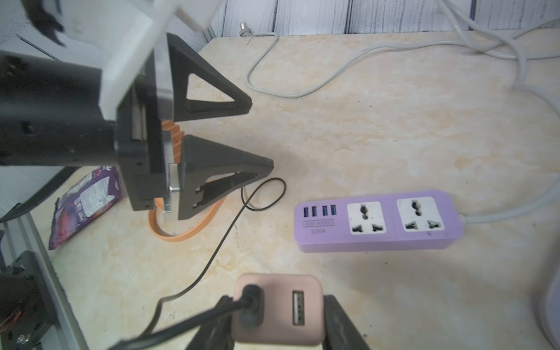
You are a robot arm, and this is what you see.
1. distance from camera to the spot at (188, 338)? In centimetres, please. Round it. Say it as you would aloud.
twenty-two centimetres
2. Locate the power strip with one point.
(375, 221)
3. Please tell me the depth of the spot at (393, 253) as seen from the camera. In centimetres, please. Round it. Say it as you would aloud.
twenty centimetres
